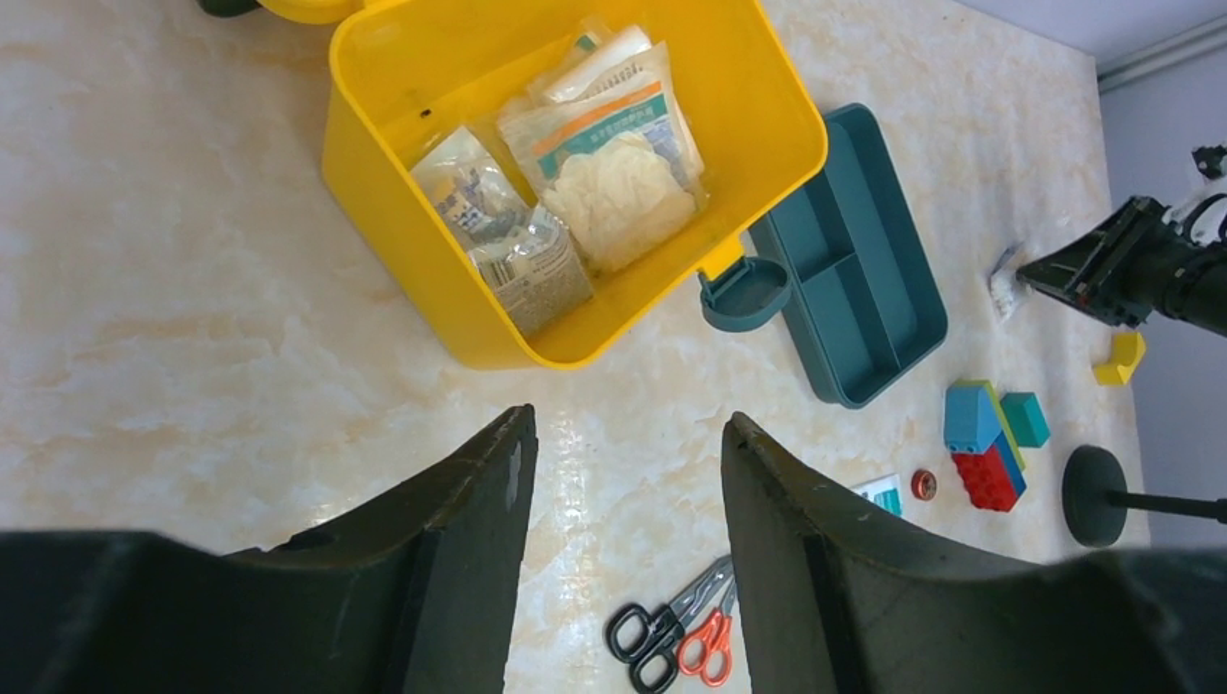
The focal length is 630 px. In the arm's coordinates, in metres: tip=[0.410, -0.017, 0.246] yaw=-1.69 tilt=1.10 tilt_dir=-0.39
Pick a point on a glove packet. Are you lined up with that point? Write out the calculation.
Glove packet: at (615, 181)
Spot straight below the gripper: (430, 439)
Offset right in the image ≈ 0.086 m
Offset up in the image ≈ 0.148 m
Image right, in the arm's axes = (cos(yaw), sin(yaw)) = (cos(-1.69), sin(-1.69)) = (-0.119, -0.993)
Image up, in the arm's axes = (-sin(yaw), cos(yaw)) = (0.993, -0.119)
Move = offset right · image right + offset up · image up = 0.086 · (-0.119, -0.993) + 0.148 · (0.993, -0.119) = (0.137, -0.103) m
Goal = tip + move = (0.410, -0.017) + (0.137, -0.103) = (0.547, -0.120) m
Distance to move = √(0.137² + (-0.103)²) = 0.171 m
Lined up (within 0.02 m)? 0.171 ≥ 0.02, so no
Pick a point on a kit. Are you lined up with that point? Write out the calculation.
Kit: at (436, 275)
Spot straight below the gripper: (430, 439)
Offset right in the image ≈ -0.018 m
Offset up in the image ≈ 0.071 m
Image right, in the arm's axes = (cos(yaw), sin(yaw)) = (cos(-1.69), sin(-1.69)) = (-0.119, -0.993)
Image up, in the arm's axes = (-sin(yaw), cos(yaw)) = (0.993, -0.119)
Move = offset right · image right + offset up · image up = -0.018 · (-0.119, -0.993) + 0.071 · (0.993, -0.119) = (0.073, 0.009) m
Goal = tip + move = (0.410, -0.017) + (0.073, 0.009) = (0.483, -0.008) m
Distance to move = √(0.073² + 0.009²) = 0.074 m
Lined up (within 0.02 m)? 0.074 ≥ 0.02, so no
